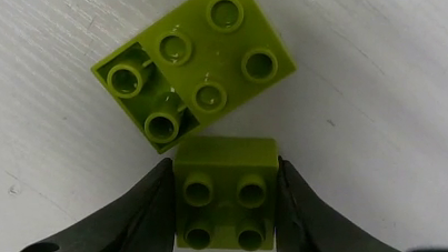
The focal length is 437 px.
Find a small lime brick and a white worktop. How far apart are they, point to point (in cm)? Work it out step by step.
Small lime brick: at (225, 181), depth ≈ 13.0 cm
White worktop: at (424, 70), depth ≈ 13.9 cm
Gap across the image ≈ 7.2 cm
Depth gap = 13.9 − 13.0 = 0.9 cm
Total distance = √(gap across the image² + depth gap²) = √(7.2² + 0.9²) = 7.3 cm
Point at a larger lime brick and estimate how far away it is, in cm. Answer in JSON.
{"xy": [193, 70], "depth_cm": 11.8}
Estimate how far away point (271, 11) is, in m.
0.13
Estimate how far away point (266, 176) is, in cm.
13.0
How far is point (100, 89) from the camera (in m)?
0.14
